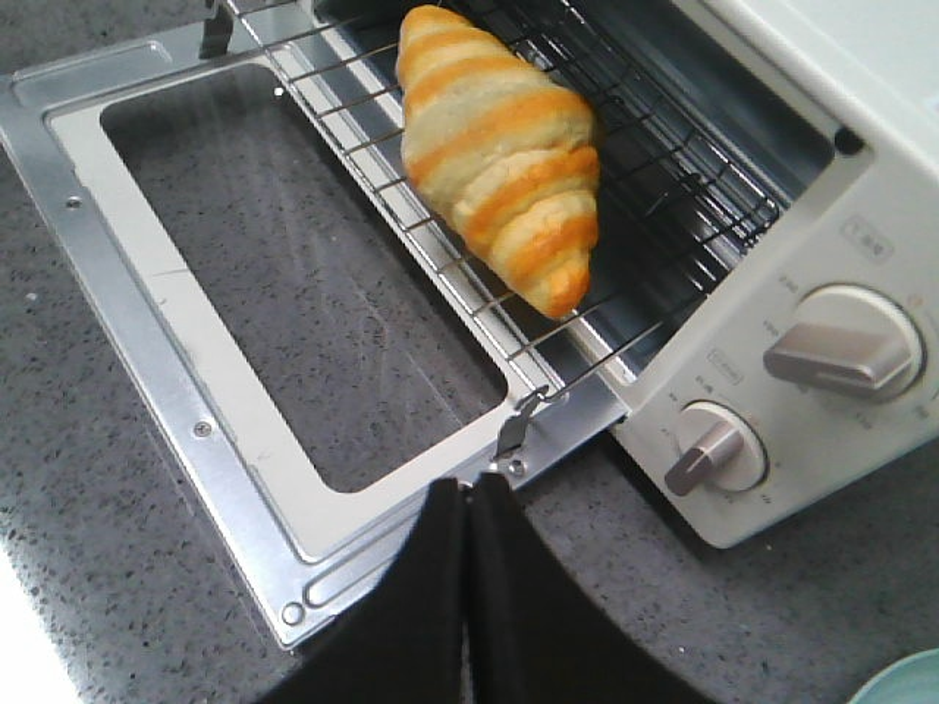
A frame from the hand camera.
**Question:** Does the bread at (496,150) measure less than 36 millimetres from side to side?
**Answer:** No.

